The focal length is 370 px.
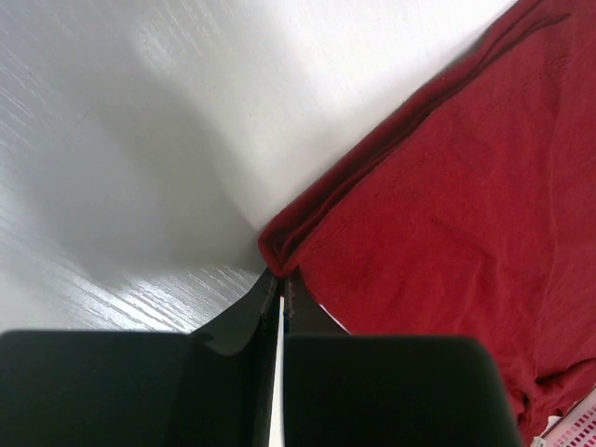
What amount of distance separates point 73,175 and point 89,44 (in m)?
0.04

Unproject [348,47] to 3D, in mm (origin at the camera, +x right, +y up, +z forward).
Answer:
(17, 61, 124)

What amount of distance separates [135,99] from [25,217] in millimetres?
45

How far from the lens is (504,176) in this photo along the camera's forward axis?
0.651 ft

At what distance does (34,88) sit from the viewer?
8.9 centimetres

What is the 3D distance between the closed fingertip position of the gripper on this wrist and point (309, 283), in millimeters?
18

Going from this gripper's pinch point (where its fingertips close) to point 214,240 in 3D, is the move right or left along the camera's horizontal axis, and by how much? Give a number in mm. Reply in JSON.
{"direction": "left", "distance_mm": 24}

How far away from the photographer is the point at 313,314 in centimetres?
9.2

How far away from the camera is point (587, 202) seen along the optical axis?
0.854 ft

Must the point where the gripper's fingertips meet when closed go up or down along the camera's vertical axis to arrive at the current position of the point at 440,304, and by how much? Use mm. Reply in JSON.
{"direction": "down", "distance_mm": 29}

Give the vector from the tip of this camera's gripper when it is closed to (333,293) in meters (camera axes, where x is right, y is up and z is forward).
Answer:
(0.023, -0.015, 0.022)

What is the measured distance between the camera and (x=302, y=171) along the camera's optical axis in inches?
5.42

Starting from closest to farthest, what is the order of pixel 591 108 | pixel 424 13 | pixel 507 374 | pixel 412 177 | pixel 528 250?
pixel 424 13 → pixel 412 177 → pixel 591 108 → pixel 528 250 → pixel 507 374

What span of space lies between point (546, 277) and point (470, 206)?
0.428ft

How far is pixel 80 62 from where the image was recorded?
0.299ft

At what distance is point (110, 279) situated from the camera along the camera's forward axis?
0.397 ft

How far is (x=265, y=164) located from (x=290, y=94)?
0.03m

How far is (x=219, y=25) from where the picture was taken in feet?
0.34

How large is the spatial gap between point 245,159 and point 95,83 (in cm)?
4.8

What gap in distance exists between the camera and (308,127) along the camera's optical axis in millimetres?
131

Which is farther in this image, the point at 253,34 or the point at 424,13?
the point at 424,13

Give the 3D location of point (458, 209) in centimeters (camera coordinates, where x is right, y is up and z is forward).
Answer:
(8.3, 0.9, 18.9)

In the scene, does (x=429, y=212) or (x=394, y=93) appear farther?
(x=429, y=212)

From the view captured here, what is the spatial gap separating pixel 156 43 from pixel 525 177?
0.665ft

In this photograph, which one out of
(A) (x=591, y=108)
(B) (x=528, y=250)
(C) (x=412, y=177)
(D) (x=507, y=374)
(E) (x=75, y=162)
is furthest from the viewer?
(D) (x=507, y=374)

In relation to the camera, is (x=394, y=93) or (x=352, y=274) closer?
(x=394, y=93)

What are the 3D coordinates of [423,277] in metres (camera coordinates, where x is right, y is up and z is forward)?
(0.068, -0.028, 0.199)
